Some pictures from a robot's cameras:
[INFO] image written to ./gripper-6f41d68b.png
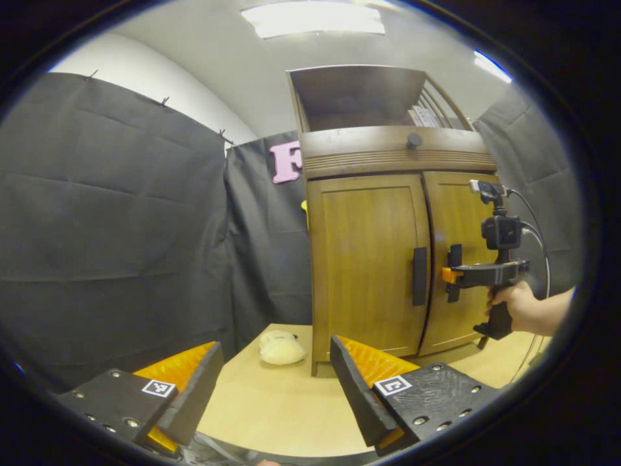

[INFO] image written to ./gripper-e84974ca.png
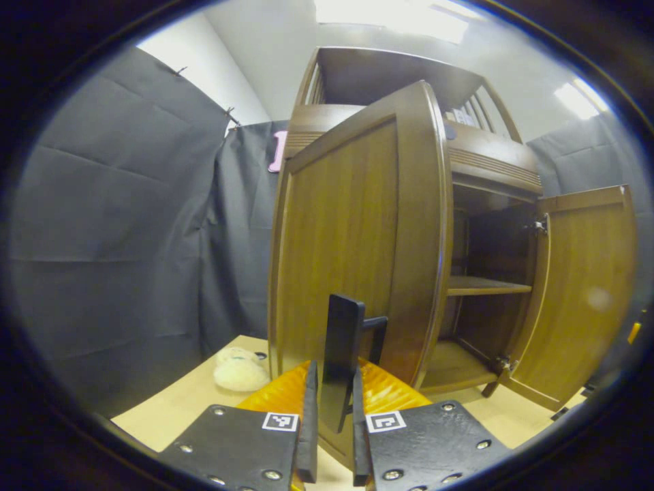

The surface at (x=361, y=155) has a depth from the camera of 179 mm.
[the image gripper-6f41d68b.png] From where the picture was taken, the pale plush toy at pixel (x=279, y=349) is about 621 mm away.
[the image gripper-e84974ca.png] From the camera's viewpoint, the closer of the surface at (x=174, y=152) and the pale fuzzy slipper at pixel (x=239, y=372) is the pale fuzzy slipper at pixel (x=239, y=372).
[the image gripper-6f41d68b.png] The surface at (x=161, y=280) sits 838 mm from the camera.
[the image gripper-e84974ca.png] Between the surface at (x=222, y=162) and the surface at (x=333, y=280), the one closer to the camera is the surface at (x=333, y=280).
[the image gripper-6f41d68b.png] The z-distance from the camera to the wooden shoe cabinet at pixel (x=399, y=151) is 512 mm.
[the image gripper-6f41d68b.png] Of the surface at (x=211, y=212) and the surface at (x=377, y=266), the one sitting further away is the surface at (x=211, y=212).
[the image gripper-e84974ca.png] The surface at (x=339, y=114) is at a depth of 270 mm.
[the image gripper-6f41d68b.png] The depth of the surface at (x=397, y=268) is 499 mm.
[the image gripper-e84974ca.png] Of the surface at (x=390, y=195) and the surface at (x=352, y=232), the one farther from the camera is the surface at (x=352, y=232).
